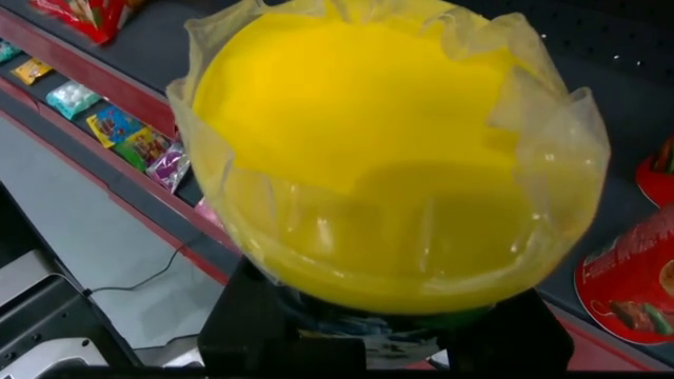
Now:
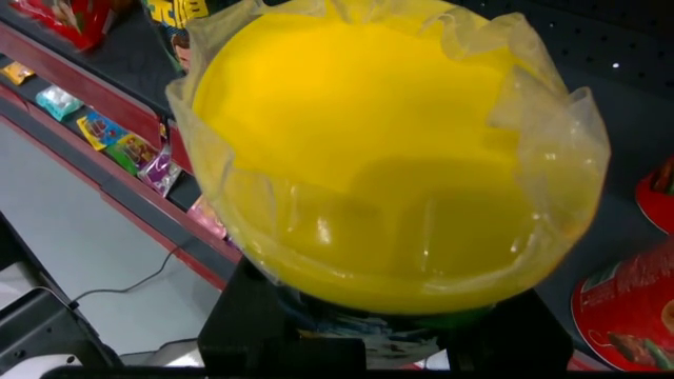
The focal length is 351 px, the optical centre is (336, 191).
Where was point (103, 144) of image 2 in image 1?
[112, 142]
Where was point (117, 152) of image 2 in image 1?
[126, 149]
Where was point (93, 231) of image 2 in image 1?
[100, 229]
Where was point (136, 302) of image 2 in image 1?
[142, 300]
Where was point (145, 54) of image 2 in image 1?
[159, 47]
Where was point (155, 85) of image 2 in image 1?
[169, 77]
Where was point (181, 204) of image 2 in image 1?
[189, 200]
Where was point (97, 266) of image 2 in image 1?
[104, 264]
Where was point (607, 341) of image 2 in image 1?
[608, 310]
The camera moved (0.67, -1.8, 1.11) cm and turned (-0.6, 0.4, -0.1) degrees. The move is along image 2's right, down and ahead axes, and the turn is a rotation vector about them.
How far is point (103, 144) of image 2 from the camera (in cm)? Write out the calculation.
Match in image 1: (112, 142)
Lens distortion: small
Corrected for the turn = (112, 142) rotated by (0.6, -0.4, 0.1) degrees = (108, 138)
Parallax in y = 138 - 144 = -6 px, too small to triangulate
Estimated depth ≈ 84.8 cm
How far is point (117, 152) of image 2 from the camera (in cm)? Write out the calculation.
Match in image 1: (126, 149)
Lens distortion: small
Corrected for the turn = (126, 149) rotated by (0.6, -0.4, 0.1) degrees = (122, 145)
Parallax in y = 145 - 152 = -7 px, too small to triangulate
Estimated depth ≈ 83.6 cm
